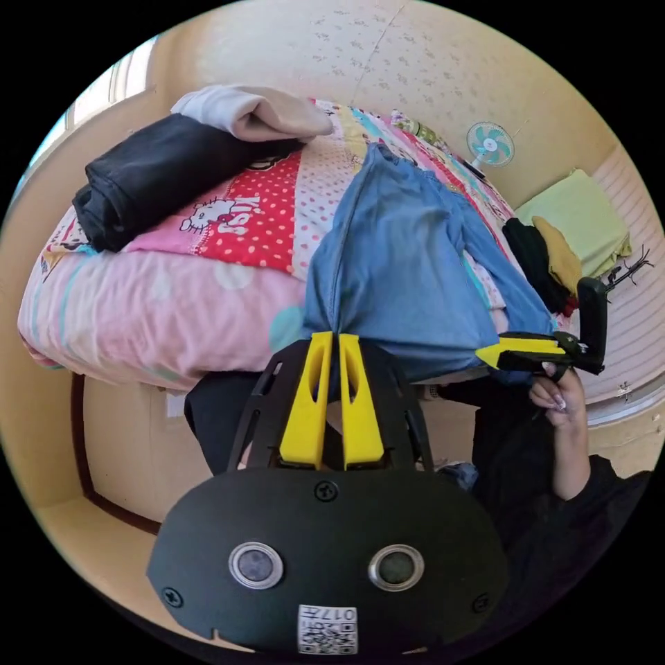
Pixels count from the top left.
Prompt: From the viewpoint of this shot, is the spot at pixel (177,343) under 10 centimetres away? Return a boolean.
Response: false

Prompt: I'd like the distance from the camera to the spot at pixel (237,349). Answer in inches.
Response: 8.6 inches, roughly.

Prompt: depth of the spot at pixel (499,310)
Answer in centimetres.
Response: Estimated at 34.2 centimetres.

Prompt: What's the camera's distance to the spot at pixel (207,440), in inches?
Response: Roughly 7.9 inches.

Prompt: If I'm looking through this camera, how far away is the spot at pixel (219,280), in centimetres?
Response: The camera is 20.8 centimetres from the spot at pixel (219,280).

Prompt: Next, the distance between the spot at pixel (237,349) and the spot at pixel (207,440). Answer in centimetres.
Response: Roughly 13.0 centimetres in a straight line.

